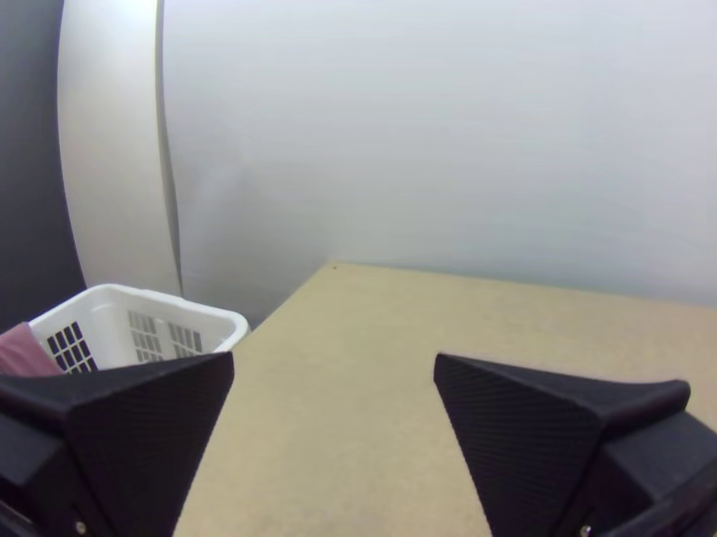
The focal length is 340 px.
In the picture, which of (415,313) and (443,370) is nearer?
(443,370)

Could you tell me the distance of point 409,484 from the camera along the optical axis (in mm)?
214

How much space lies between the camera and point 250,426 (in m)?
0.27

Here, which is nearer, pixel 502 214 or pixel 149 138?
pixel 502 214

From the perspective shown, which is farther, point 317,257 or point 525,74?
point 317,257

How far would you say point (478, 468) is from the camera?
0.256ft

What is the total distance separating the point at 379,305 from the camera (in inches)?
18.83

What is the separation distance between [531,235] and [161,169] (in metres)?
0.78

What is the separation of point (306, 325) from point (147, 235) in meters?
0.60

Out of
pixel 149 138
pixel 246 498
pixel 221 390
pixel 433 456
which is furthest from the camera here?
pixel 149 138

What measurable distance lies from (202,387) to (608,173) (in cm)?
63.7

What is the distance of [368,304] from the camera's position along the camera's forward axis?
1.582ft

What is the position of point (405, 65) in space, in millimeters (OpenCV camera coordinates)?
(82, -328, 482)

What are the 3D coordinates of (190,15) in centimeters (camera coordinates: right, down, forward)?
(-34.0, -54.1, 51.3)

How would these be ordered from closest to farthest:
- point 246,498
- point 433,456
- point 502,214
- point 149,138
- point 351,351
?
point 246,498 < point 433,456 < point 351,351 < point 502,214 < point 149,138

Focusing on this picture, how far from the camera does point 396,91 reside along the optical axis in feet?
1.65

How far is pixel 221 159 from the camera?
24.38 inches

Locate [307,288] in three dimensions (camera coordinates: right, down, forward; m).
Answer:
(-0.080, 0.032, 0.532)

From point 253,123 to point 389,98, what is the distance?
25.4 cm

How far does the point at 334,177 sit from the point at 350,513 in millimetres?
507

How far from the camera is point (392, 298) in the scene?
0.50m

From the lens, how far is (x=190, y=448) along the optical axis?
2.80 inches

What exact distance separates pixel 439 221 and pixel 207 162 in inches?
18.49
